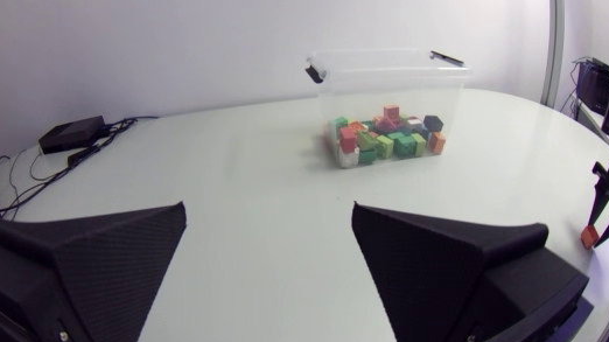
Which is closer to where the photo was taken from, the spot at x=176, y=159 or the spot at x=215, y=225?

the spot at x=215, y=225

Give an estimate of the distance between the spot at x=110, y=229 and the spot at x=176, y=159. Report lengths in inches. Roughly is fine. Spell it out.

twenty inches

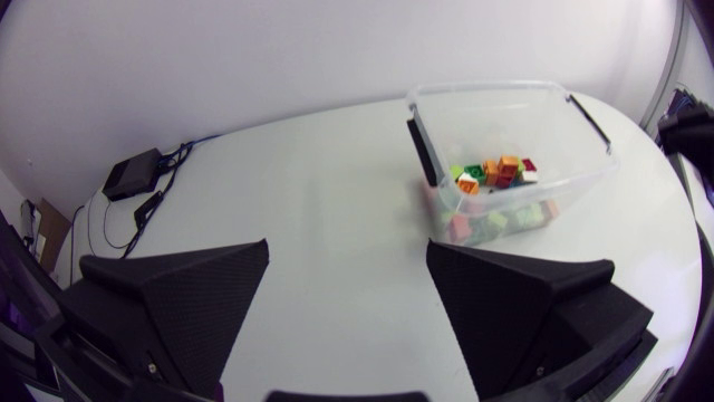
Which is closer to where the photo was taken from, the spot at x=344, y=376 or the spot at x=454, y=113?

the spot at x=344, y=376

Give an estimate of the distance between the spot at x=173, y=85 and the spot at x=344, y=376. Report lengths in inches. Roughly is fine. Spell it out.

twenty-seven inches

